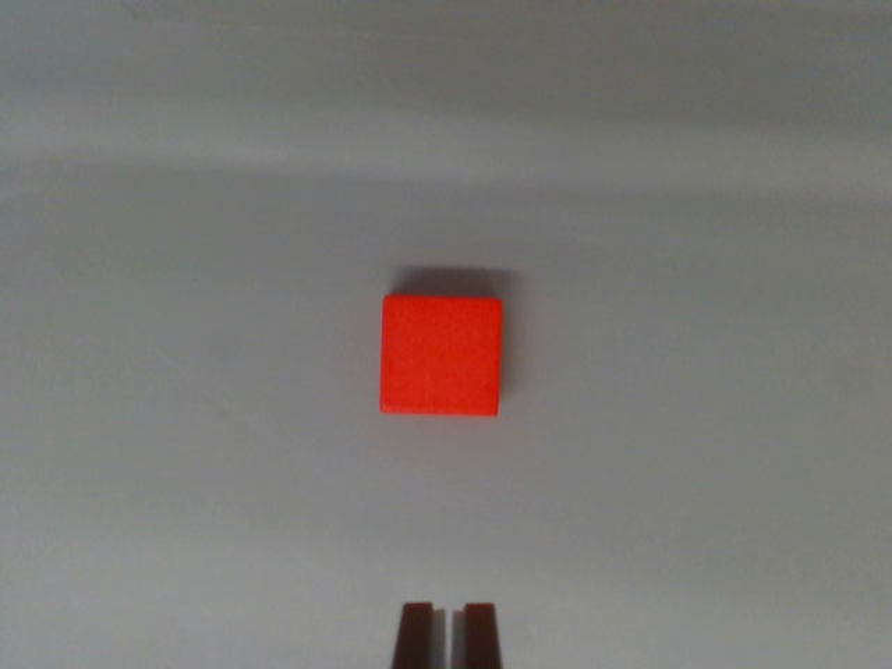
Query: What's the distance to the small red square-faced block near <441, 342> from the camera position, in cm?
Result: 31.6
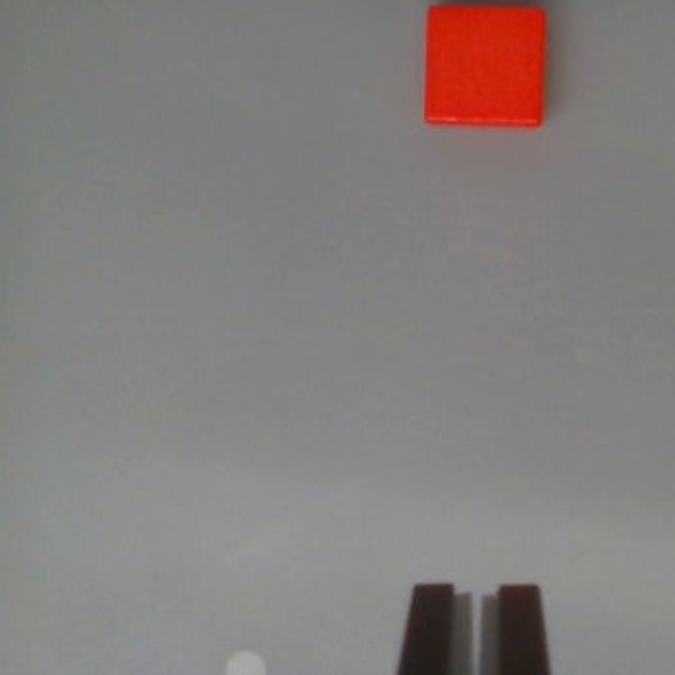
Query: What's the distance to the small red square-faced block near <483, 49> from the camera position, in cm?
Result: 43.9
